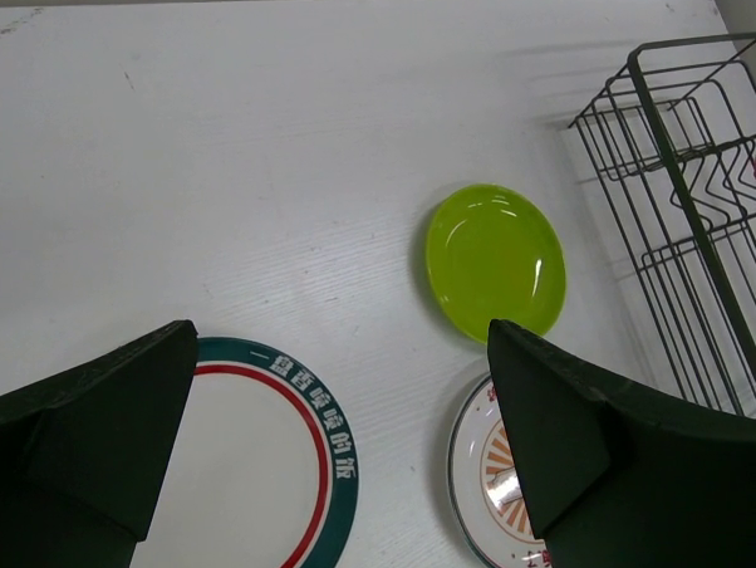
(1) If someone slid the lime green plate at (495, 260) over to the sunburst plate at (486, 465), would it travel up or down in the frame?
Solution: Down.
(2) Imagine someone sliding the lime green plate at (495, 260) over to the green-and-red rimmed plate at (260, 471). Right or left, in the image?
Solution: Left.
(3) In the wrist camera image, does the green-and-red rimmed plate at (260, 471) need to be moved right or left to be at the sunburst plate at (486, 465)?
Solution: Right.
(4) For reaching the lime green plate at (495, 260), does the green-and-red rimmed plate at (260, 471) go up or down in the picture?
Solution: Up.
